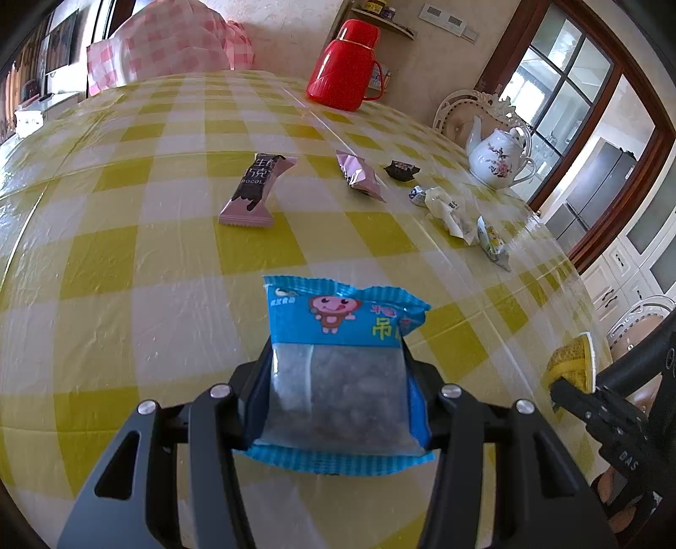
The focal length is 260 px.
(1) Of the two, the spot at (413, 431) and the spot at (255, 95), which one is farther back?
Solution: The spot at (255, 95).
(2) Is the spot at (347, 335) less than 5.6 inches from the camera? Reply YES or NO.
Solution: YES.
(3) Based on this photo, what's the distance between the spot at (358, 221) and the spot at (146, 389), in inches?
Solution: 8.0 inches.
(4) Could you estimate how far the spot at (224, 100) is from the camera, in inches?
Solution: 14.1 inches.
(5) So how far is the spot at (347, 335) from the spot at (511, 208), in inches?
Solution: 24.6 inches.
